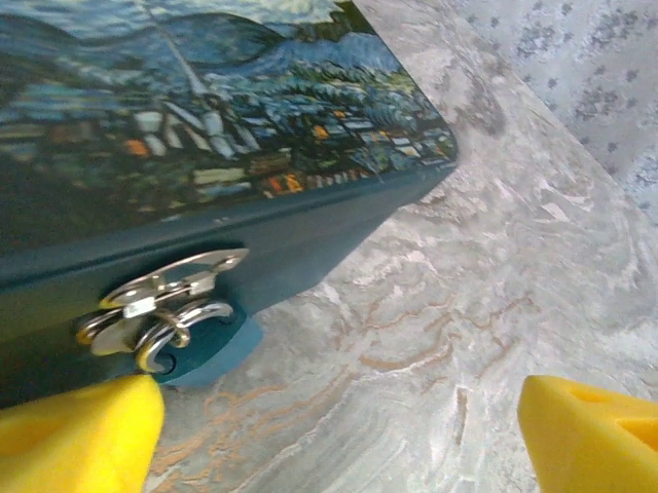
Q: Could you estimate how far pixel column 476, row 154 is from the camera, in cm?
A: 30.7 cm
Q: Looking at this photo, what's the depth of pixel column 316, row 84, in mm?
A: 87 mm
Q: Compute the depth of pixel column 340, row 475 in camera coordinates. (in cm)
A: 12.3 cm
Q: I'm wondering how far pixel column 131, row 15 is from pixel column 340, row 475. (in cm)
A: 12.8 cm
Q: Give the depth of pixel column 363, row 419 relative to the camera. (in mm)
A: 137 mm
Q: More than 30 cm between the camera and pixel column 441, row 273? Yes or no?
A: no
